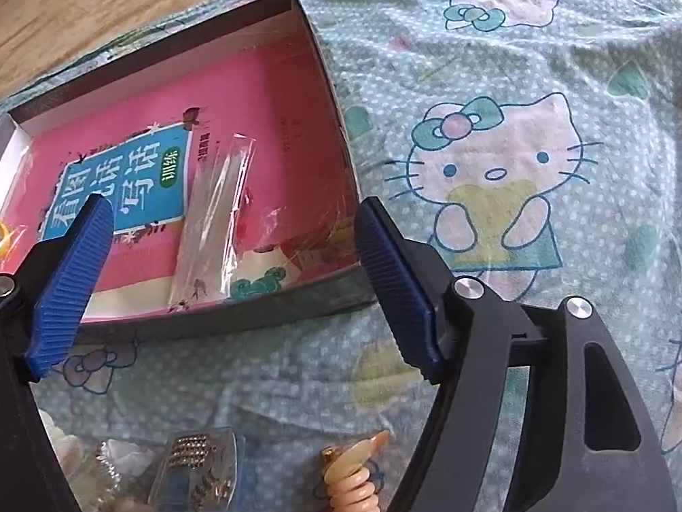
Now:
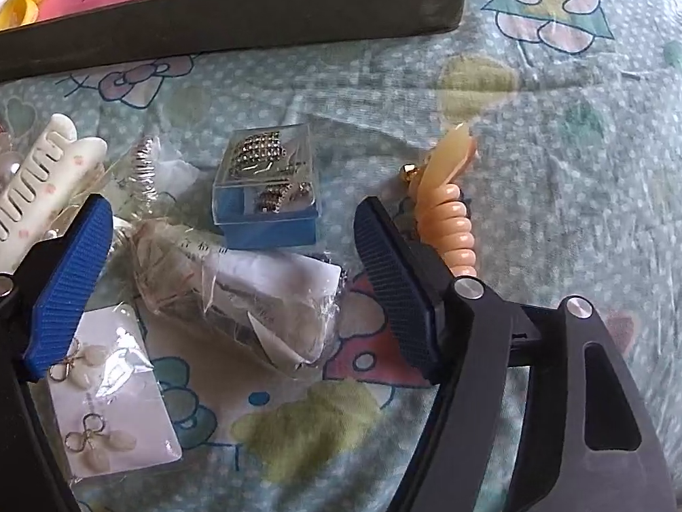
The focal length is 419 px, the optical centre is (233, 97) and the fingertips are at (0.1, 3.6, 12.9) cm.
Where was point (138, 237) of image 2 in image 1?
out of view
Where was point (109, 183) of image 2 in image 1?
[82, 473]
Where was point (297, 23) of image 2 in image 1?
[222, 315]
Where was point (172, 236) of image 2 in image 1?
out of view
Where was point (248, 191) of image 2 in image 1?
[190, 473]
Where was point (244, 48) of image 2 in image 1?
[179, 337]
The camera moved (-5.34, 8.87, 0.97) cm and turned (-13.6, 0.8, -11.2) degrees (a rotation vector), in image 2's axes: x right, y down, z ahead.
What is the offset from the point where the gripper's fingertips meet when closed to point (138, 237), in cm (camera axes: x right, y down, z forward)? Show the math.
In image 1: out of view, so can't triangulate
Estimated depth ≈ 13.9 cm
Right of the camera ≈ -3.3 cm
Down from the camera ≈ 4.9 cm
From the fingertips = (right, down, depth) - fingertips = (-3.3, 4.9, 13.9) - (0.1, 3.6, 12.9) = (-3.4, 1.3, 1.0) cm
Between the fingers? maybe
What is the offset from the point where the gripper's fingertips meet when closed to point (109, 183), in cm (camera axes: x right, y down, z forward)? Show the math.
In image 1: (82, 473)
Lens distortion: too large to triangulate
Estimated depth ≈ 14.4 cm
Right of the camera ≈ -4.5 cm
Down from the camera ≈ 3.1 cm
From the fingertips = (right, down, depth) - fingertips = (-4.5, 3.1, 14.4) - (0.1, 3.6, 12.9) = (-4.6, -0.5, 1.5) cm
Between the fingers? no
